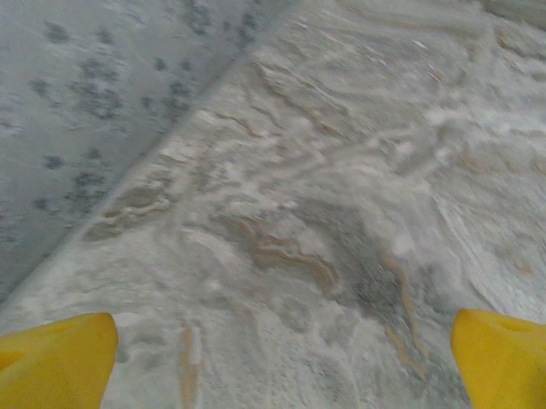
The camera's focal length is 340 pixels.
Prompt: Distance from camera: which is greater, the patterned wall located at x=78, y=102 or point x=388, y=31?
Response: point x=388, y=31

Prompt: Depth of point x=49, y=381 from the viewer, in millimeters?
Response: 69

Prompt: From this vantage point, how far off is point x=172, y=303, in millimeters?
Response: 196

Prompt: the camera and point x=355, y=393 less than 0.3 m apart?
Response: yes

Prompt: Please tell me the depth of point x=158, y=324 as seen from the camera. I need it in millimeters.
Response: 191

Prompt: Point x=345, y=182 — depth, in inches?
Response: 8.8

